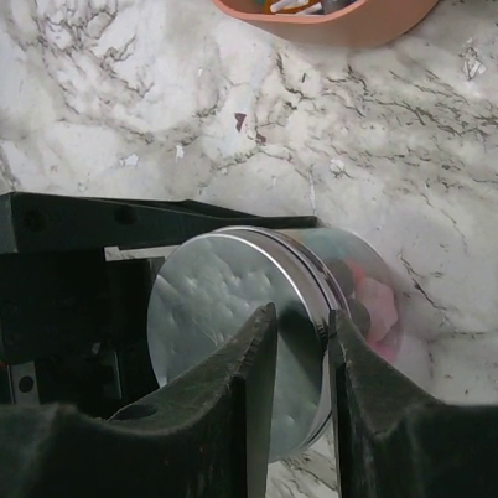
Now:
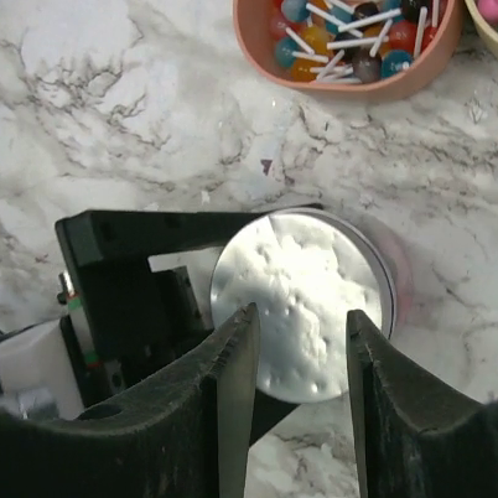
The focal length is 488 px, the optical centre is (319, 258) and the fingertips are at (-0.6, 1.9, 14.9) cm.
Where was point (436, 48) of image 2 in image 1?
out of view
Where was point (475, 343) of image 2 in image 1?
[441, 354]
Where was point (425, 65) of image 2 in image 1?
out of view
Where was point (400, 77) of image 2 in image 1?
[361, 4]
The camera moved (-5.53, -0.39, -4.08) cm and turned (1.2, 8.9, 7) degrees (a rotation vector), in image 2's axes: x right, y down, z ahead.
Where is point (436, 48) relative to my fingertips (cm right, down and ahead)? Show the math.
Same point in image 1: out of view, so can't triangulate
Estimated depth: about 19.9 cm
Right of the camera = (x - centre x) * depth / focal length = (436 - 319) * 19.9 / 488 = 4.8 cm
Down from the camera = (y - centre y) * depth / focal length = (48 - 258) * 19.9 / 488 = -8.6 cm
Offset = (right, down, depth) - fingertips = (4.8, -8.6, 19.9) - (-0.6, 1.9, 14.9) = (5.4, -10.5, 5.0) cm
Between the fingers? no
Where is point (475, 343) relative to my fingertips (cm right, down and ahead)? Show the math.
Same point in image 1: (441, 354)
Lens distortion: small
With the camera's turn undone = (441, 354) rotated by (-1.2, -8.9, -7) degrees = (374, 351)
Disparity in x = 374 - 475 = -101 px
Pixels from centre = 374 - 319 = 55 px
Depth = (focal length * move right - pixels from centre * move ahead) / disparity = (488 * (-5.53) - 55 * (-4.08)) / (-101) = (-2698.64 - (-224.4)) / (-101) = -2474.24 / (-101) = 24.5 cm
Right of the camera = (x - centre x) * depth / focal length = (475 - 319) * 24.5 / 488 = 7.8 cm
Down from the camera = (y - centre y) * depth / focal length = (343 - 258) * 24.5 / 488 = 4.3 cm
Offset = (right, down, depth) - fingertips = (7.8, 4.3, 24.5) - (-0.6, 1.9, 14.9) = (8.4, 2.4, 9.6) cm
Between the fingers? no
